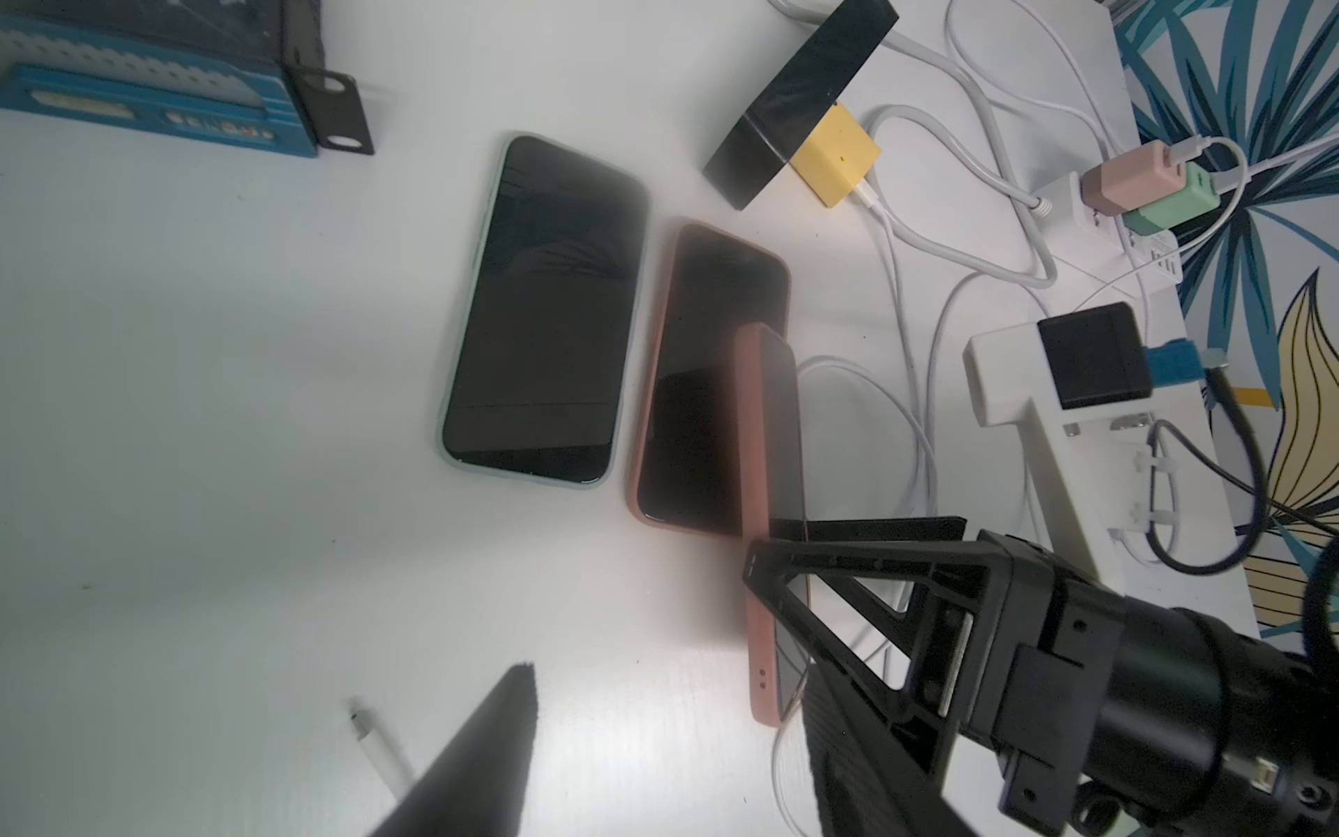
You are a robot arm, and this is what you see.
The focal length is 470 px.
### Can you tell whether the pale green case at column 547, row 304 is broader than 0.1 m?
no

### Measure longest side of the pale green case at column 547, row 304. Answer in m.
It's 0.145 m long.

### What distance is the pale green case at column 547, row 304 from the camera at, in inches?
Looks like 8.2 in.

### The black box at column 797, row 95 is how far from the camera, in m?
The black box at column 797, row 95 sits about 0.236 m away.

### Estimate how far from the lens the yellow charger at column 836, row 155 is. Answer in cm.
I'd say 27.4 cm.

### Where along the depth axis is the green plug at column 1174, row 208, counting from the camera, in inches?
Its depth is about 14.3 in.

